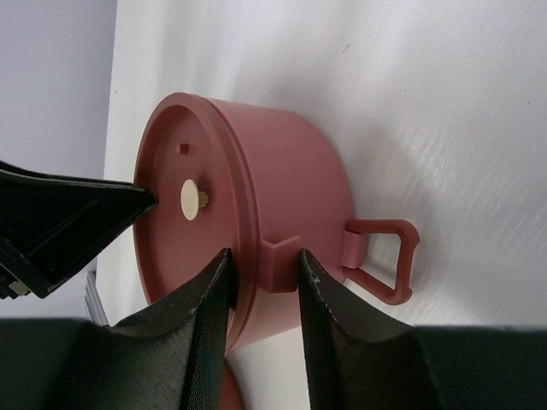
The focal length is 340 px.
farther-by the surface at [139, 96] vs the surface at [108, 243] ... 0.21 metres
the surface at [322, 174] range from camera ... 0.16 metres
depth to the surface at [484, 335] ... 0.03 metres
